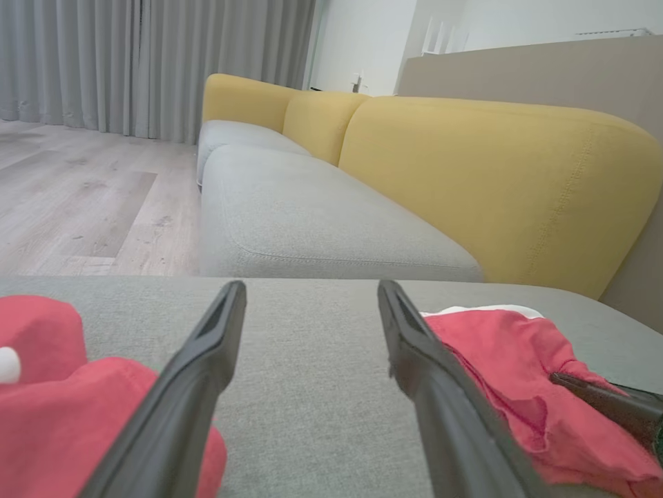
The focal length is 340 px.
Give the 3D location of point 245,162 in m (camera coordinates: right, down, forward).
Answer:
(-0.274, -0.276, 1.070)

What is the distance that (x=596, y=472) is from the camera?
7.38 inches

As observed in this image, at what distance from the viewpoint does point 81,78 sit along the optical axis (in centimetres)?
265.2

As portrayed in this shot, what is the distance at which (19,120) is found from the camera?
2.58 metres

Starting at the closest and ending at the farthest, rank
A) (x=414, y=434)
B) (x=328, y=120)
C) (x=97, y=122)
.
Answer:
(x=414, y=434)
(x=328, y=120)
(x=97, y=122)

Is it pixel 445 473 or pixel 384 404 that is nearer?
pixel 445 473

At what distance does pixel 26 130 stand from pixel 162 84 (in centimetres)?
111.8

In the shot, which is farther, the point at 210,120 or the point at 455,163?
the point at 210,120

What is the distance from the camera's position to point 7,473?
0.09 meters

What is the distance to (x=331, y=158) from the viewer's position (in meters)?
1.67

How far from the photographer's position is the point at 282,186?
83.1cm

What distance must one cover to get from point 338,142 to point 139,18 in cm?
234.4

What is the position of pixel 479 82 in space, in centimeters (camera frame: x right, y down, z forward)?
(54.4, -61.3, 129.1)

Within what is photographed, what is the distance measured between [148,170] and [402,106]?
1.57 metres

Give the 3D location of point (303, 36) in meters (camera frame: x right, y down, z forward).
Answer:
(-0.259, -1.947, 3.131)

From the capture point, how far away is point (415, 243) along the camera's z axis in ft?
2.27

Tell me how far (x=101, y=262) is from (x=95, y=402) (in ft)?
3.49

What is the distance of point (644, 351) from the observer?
1.381 ft

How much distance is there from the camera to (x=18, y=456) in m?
0.09

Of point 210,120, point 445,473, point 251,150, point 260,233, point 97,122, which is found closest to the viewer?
point 445,473

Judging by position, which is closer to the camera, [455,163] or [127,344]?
[127,344]

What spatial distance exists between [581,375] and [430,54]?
5.460ft

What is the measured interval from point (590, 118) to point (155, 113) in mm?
3237
